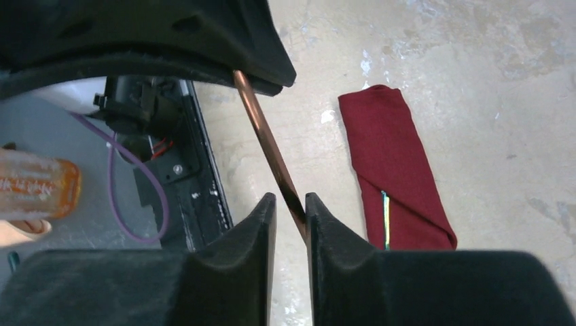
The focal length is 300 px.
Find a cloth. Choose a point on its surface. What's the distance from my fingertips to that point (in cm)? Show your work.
Where the fingertips would meet: at (290, 198), depth ≈ 15.0 cm
Cloth: at (390, 166), depth ≈ 35.8 cm
Forward = object depth - fingertip depth = 35.8 - 15.0 = 20.8 cm
Right of the fingertips ≈ 12.0 cm
Down from the fingertips ≈ -1.7 cm
Total distance = √(forward² + right² + down²) = √(20.8² + 12.0² + (-1.7)²) = 24.1 cm
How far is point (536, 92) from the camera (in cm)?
35.6
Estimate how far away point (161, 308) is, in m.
0.036
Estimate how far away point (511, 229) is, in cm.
34.2
